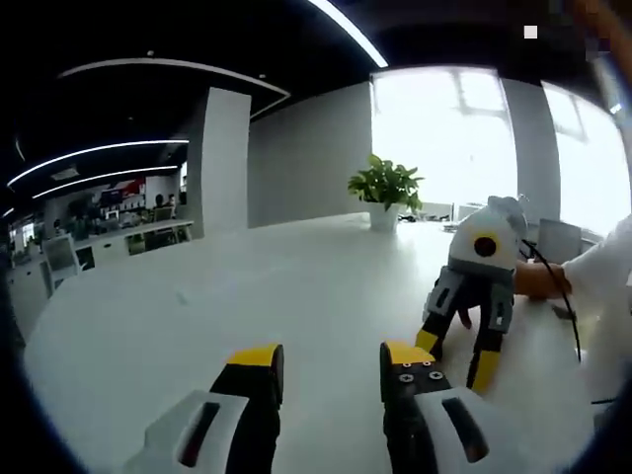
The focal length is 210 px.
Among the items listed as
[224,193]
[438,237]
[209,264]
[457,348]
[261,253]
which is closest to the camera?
[457,348]

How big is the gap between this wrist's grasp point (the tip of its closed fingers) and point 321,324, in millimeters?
138

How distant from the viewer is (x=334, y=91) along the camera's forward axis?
2256mm

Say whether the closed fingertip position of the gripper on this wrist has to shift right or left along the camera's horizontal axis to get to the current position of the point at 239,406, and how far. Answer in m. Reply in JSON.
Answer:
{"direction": "left", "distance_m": 0.027}

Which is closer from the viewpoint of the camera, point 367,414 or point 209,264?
point 367,414

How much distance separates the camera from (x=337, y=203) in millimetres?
2645

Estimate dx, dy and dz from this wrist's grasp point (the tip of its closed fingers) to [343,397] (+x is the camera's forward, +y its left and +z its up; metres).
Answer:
(0.019, -0.018, -0.075)

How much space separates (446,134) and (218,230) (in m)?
3.08

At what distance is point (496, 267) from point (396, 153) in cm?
239.4

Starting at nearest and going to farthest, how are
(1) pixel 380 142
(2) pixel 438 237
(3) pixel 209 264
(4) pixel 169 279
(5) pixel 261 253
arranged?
(4) pixel 169 279 → (3) pixel 209 264 → (5) pixel 261 253 → (2) pixel 438 237 → (1) pixel 380 142

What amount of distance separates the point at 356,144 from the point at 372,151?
229 millimetres

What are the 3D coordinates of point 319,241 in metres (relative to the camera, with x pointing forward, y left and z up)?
(0.717, 0.020, 0.026)

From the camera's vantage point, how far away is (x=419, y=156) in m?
2.01

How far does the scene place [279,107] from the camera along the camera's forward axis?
2.81 m

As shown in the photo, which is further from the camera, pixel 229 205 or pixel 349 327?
pixel 229 205

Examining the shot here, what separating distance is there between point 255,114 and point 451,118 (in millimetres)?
3066

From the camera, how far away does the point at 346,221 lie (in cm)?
121.2

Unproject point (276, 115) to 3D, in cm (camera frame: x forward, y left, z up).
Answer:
(289.6, 80.2, 223.0)

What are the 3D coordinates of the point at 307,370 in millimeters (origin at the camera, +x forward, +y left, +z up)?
(176, 17, -117)

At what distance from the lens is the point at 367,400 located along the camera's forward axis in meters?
0.14

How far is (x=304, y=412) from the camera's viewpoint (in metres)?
0.13

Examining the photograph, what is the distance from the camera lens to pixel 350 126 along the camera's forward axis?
2.29 meters

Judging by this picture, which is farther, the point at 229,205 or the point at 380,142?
the point at 229,205

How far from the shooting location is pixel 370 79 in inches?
77.42

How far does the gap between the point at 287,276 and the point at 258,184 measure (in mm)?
3438

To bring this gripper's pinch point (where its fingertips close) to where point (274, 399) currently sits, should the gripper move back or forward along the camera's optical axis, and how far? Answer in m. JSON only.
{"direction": "back", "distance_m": 0.057}

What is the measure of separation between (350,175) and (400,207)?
1706mm
